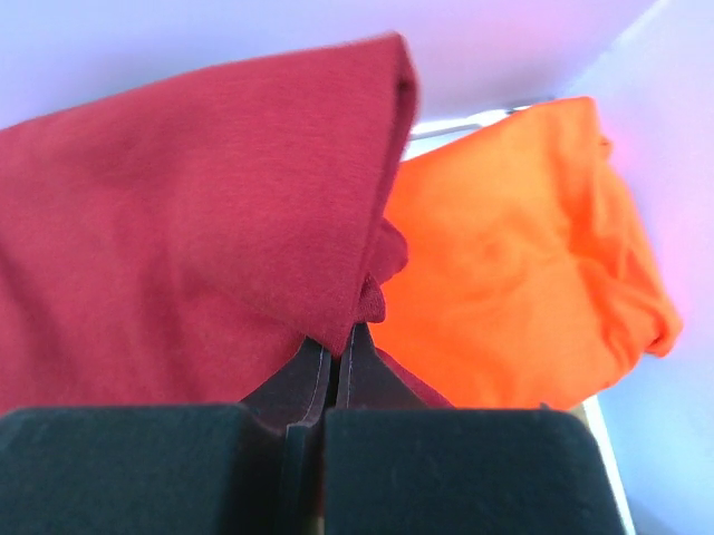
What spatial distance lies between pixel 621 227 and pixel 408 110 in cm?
20.4

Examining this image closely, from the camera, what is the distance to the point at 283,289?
0.415ft

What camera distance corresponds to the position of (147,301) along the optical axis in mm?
172

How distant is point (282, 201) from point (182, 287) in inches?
2.31

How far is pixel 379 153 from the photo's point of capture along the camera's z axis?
12.8cm

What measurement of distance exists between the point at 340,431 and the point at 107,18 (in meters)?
0.18

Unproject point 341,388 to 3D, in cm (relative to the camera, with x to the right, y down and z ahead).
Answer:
(-0.4, 2.3, 8.6)

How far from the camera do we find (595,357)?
26.5 cm

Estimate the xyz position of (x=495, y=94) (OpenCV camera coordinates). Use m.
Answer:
(0.089, -0.116, 0.286)

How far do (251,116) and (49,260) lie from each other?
113 mm

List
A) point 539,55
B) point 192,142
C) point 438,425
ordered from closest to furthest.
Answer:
point 438,425 < point 192,142 < point 539,55

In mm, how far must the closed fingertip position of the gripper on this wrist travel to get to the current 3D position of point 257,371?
36

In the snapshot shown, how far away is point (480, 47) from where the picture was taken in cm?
22.7

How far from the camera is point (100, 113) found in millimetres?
168

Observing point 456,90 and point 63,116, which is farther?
point 456,90

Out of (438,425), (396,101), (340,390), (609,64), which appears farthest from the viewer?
(609,64)

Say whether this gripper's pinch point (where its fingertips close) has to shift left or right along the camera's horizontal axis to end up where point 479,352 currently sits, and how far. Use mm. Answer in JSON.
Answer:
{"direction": "right", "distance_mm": 72}

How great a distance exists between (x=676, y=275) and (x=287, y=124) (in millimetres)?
252

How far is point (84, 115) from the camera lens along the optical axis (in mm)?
172

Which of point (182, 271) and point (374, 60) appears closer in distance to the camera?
point (374, 60)

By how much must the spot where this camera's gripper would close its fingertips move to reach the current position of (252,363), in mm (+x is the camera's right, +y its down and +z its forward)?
(-33, 14, 9)

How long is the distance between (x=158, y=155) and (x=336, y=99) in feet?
0.24

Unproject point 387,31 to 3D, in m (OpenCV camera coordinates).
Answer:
(0.012, -0.107, 0.196)

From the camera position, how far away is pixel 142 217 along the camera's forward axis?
17.1 centimetres

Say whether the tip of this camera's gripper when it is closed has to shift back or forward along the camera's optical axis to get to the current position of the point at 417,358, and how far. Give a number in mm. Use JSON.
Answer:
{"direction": "forward", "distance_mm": 83}

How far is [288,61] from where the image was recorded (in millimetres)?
144

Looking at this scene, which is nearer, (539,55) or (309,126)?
(309,126)
